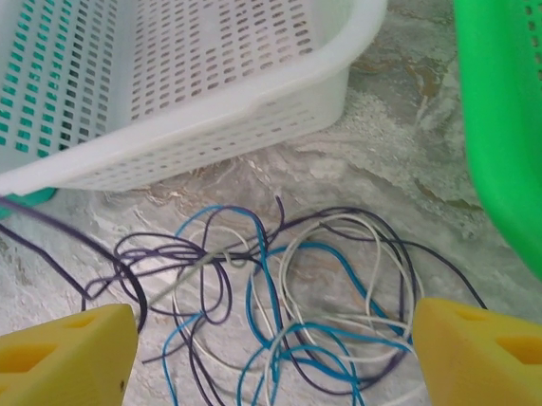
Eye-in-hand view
Suppose a fan blew on the green basket at column 522, row 197 from the side that faces the centre of the picture. Which way would it get pushed, left or right?
=> right
Which way, right or left, should the robot turn its wrist to bring the white basket at column 134, row 68 to the middle of the picture?
=> left
